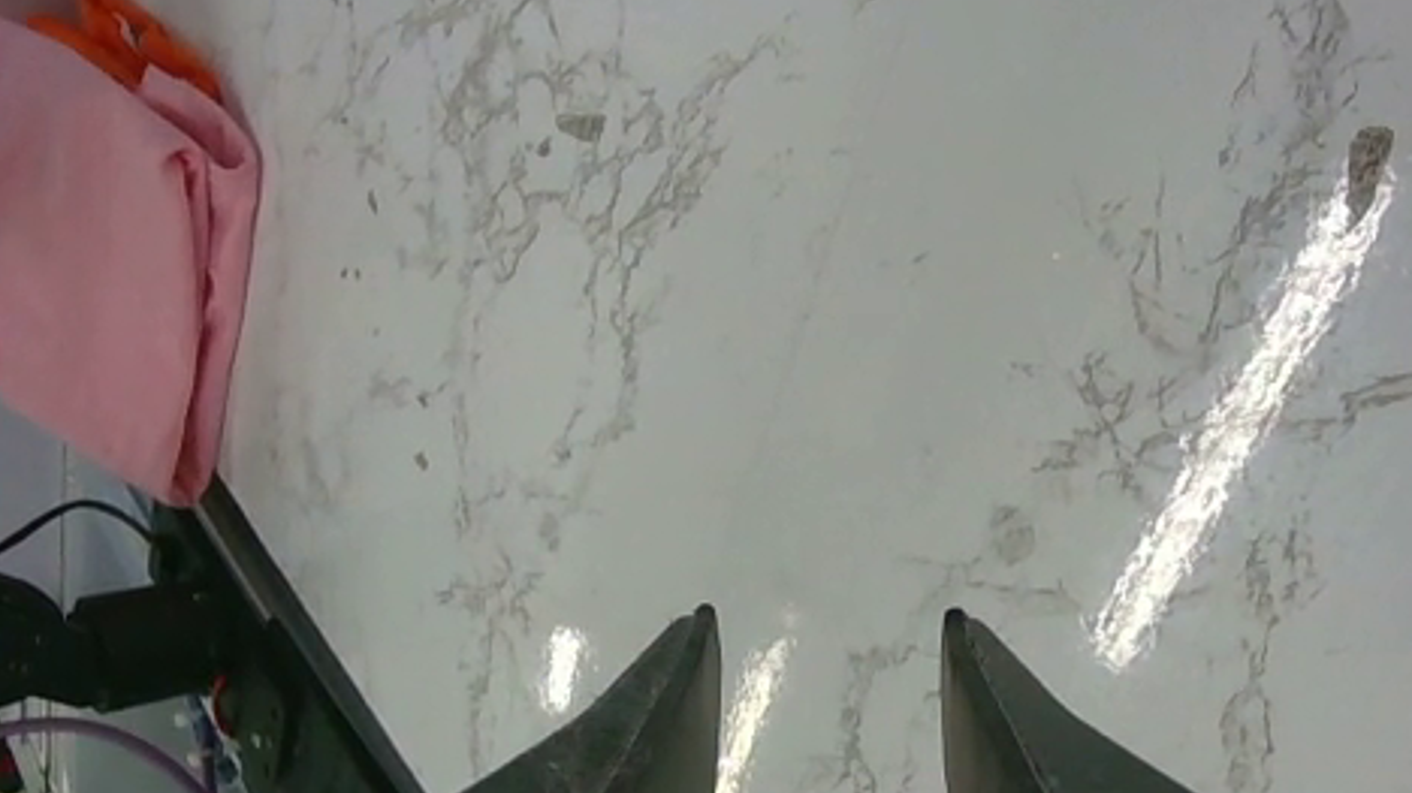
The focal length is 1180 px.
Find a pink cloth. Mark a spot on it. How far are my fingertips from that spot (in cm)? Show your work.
Where the fingertips would meet: at (827, 650), depth ≈ 14.9 cm
Pink cloth: at (79, 209), depth ≈ 55.2 cm
Ahead = object depth - fingertip depth = 55.2 - 14.9 = 40.3 cm
Right of the fingertips ≈ -35.9 cm
Down from the fingertips ≈ -15.1 cm
Distance = sqrt(ahead^2 + right^2 + down^2) = sqrt(40.3^2 + (-35.9)^2 + (-15.1)^2) = 56.0 cm
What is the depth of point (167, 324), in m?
0.574
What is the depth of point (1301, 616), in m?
0.222
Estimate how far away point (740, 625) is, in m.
0.338
